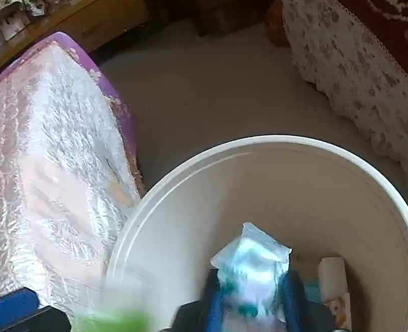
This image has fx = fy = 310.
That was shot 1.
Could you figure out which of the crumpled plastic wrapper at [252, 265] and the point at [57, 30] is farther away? When the crumpled plastic wrapper at [252, 265] and the point at [57, 30] are compared by camera distance, the farther is the point at [57, 30].
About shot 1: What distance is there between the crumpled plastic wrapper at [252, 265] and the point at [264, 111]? The distance separating the crumpled plastic wrapper at [252, 265] and the point at [264, 111] is roughly 81.1 cm.
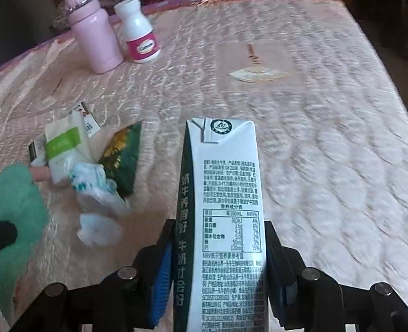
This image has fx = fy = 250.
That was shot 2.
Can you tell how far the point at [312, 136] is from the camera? The depth of the point at [312, 136] is 22.4 cm.
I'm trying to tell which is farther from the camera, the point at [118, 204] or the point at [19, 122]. Comparing how far the point at [118, 204] and the point at [19, 122] are from the camera, the farther is the point at [19, 122].
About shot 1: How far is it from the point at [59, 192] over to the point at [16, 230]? The 3D distance between the point at [59, 192] and the point at [16, 230] comes to 8.2 cm.
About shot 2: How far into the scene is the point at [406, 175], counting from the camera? The point at [406, 175] is at a depth of 17.3 cm.
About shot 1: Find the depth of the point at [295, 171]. The camera sees the point at [295, 171] at a depth of 29.7 cm.
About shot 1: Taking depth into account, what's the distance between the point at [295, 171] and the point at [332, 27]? The actual distance between the point at [295, 171] and the point at [332, 27] is close to 40.8 cm.
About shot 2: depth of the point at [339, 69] The point at [339, 69] appears at a camera distance of 27.2 cm.
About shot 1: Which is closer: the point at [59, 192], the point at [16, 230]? Looking at the point at [59, 192] and the point at [16, 230], what sits nearer the lens is the point at [16, 230].
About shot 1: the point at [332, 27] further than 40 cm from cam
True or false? True
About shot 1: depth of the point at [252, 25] The distance from the camera to the point at [252, 25] is 127.5 cm.
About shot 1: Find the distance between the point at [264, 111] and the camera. The point at [264, 111] is at a depth of 88.0 cm.
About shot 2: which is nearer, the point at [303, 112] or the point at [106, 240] Of the point at [303, 112] and the point at [106, 240], the camera is closer to the point at [106, 240].
